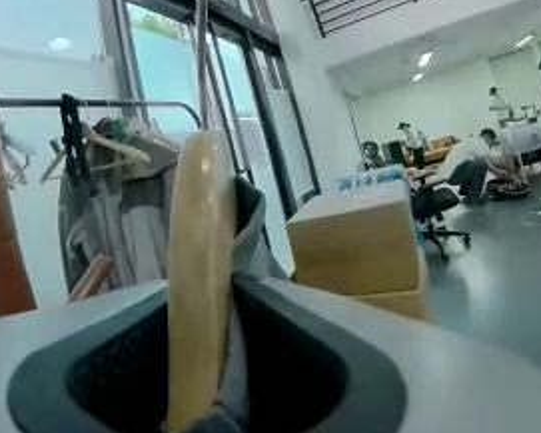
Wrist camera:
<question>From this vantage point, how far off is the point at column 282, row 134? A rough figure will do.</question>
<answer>309 centimeters</answer>
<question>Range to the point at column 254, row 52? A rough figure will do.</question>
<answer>268 centimeters</answer>
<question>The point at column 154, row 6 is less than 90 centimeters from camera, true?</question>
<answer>no</answer>
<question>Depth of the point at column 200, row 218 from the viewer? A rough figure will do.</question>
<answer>9 centimeters</answer>
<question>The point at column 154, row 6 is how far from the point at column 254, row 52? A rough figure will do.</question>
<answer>132 centimeters</answer>
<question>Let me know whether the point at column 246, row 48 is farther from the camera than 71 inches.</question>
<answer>yes</answer>
